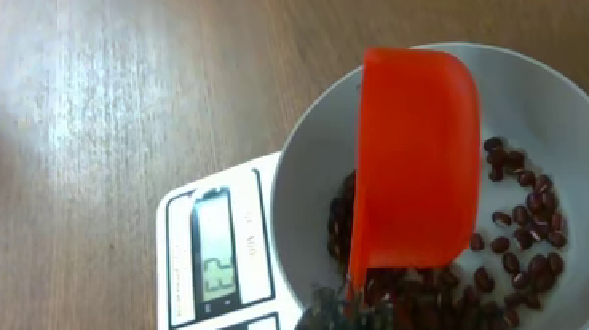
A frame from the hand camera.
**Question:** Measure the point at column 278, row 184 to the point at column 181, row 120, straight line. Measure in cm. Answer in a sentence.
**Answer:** I get 15.9 centimeters.

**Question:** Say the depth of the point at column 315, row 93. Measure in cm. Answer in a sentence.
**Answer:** That's 30.9 centimeters.

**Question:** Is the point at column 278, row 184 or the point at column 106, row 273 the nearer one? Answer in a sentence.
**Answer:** It looks like the point at column 278, row 184 is nearer.

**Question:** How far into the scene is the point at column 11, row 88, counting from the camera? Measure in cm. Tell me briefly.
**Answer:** Roughly 39.1 centimeters from the viewpoint.

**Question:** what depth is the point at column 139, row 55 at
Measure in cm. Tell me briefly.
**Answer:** Estimated at 36.7 centimeters.

